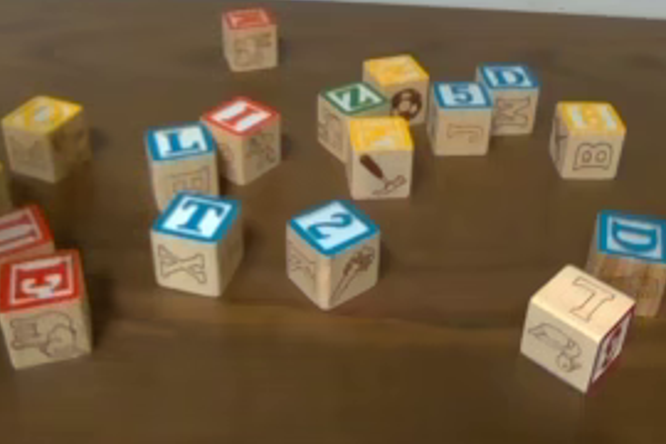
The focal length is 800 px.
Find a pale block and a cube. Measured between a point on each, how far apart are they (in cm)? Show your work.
Pale block: pixel (6, 240), depth ≈ 32.4 cm
Cube: pixel (198, 233), depth ≈ 33.2 cm
Offset across the image ≈ 7.7 cm
Depth offset = 33.2 - 32.4 = 0.8 cm
Straight-line distance = sqrt(offset across the image^2 + depth offset^2) = sqrt(7.7^2 + 0.8^2) = 7.7 cm
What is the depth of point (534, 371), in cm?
31.5
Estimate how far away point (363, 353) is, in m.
0.32
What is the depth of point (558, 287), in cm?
31.2
